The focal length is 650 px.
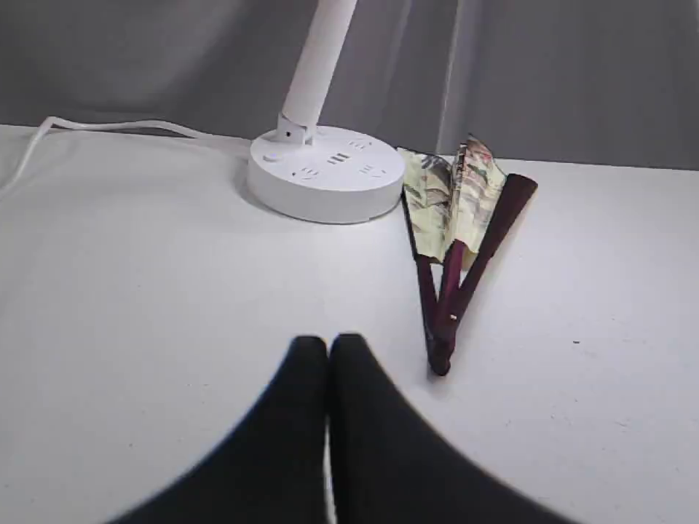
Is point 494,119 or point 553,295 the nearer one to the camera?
point 553,295

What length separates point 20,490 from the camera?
30.4 centimetres

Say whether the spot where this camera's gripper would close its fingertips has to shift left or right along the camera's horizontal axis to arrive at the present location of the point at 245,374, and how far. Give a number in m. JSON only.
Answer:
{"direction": "left", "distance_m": 0.058}

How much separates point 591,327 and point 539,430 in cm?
11.7

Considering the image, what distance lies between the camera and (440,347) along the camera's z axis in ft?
1.348

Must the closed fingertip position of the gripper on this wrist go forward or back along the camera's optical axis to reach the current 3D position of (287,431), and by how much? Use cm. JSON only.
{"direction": "back", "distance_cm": 4.0}

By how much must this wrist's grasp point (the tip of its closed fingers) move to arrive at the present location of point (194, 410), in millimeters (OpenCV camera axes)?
(-80, 58, 234)

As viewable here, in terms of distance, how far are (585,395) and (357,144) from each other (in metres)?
0.315

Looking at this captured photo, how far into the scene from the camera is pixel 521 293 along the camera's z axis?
49.1cm

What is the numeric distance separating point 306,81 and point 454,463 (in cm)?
51.6

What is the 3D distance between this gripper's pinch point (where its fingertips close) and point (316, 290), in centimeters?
34.2

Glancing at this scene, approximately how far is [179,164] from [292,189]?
13.8 cm

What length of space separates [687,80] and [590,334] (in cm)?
53.8

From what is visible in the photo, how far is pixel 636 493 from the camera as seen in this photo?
349 mm

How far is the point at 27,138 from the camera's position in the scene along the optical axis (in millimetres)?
622

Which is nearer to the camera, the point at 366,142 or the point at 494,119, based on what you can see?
the point at 366,142

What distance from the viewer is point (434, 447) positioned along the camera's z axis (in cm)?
8.0

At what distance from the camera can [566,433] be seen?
0.378 meters

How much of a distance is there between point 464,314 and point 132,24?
0.528 meters

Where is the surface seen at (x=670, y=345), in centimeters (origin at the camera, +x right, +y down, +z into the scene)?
(21.6, 5.5, 45.9)

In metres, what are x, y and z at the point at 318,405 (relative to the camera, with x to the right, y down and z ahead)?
(-0.004, 0.020, 0.091)

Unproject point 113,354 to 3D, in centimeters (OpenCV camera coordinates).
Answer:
(-13.9, 5.4, 38.6)

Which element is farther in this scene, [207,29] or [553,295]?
[207,29]

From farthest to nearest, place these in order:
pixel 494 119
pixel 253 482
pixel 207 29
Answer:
pixel 494 119, pixel 207 29, pixel 253 482

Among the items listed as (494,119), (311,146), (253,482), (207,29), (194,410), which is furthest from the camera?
(494,119)

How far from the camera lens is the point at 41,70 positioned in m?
0.746

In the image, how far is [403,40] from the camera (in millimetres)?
860
